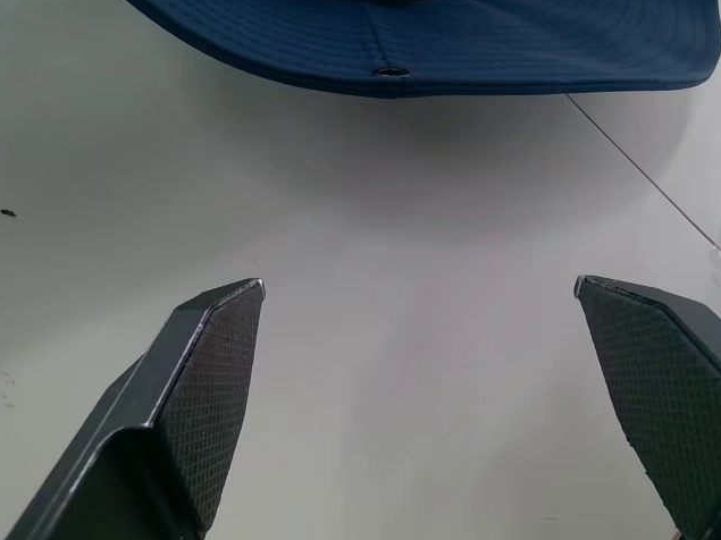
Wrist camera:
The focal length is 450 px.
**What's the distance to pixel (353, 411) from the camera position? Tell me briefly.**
About 15.5 cm from the camera.

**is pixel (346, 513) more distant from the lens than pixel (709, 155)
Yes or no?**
No.

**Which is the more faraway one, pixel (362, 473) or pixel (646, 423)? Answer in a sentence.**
Pixel (362, 473) sits farther back.

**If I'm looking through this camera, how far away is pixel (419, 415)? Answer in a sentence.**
I'd estimate 16.1 cm.

